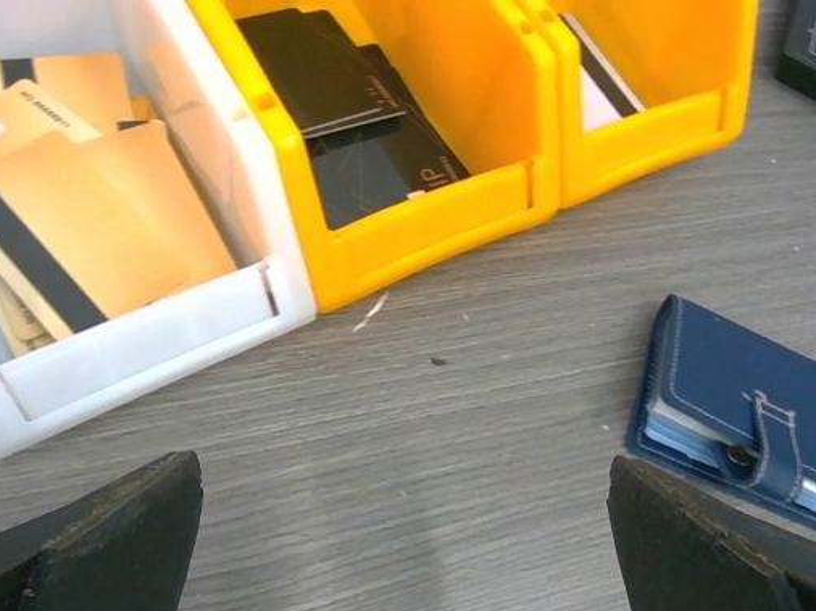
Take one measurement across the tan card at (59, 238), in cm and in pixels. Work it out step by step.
True size ≈ 5.6 cm
Endpoints: (8, 283), (119, 187)
Apparent size = √((119 - 8)² + (283 - 187)²) = 147 px
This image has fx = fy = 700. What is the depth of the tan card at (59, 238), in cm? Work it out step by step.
Distance = focal length × true size / apparent size = 700 × 5.6 / 147 = 26.7 cm
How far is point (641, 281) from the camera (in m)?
0.338
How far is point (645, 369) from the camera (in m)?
0.319
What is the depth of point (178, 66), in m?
0.246
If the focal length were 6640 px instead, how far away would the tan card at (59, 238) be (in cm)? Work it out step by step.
Distance = focal length × true size / apparent size = 6640 × 5.6 / 147 = 253.0 cm
